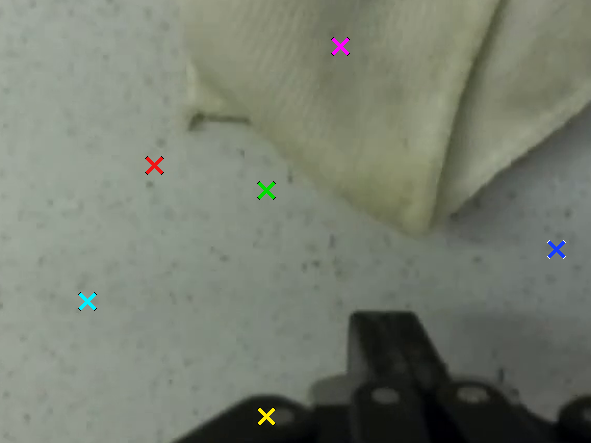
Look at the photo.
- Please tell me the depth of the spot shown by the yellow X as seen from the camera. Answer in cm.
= 11.7
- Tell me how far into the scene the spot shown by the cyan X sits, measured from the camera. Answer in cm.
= 20.7
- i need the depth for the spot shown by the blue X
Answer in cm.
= 21.0
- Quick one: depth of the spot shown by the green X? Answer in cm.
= 19.7
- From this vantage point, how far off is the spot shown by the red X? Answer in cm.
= 19.3
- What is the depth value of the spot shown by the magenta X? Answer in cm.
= 18.4
